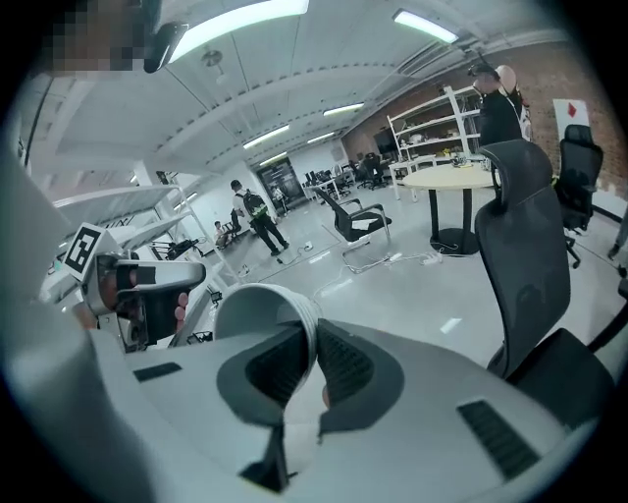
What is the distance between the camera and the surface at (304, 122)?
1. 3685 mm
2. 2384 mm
1.
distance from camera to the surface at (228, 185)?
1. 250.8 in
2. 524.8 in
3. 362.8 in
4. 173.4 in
4.
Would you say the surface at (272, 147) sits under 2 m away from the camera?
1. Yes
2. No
2.
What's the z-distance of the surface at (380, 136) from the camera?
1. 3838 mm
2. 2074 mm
1.
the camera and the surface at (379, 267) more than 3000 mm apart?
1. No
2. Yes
1.
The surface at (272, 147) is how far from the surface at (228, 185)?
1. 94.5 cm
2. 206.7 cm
2.
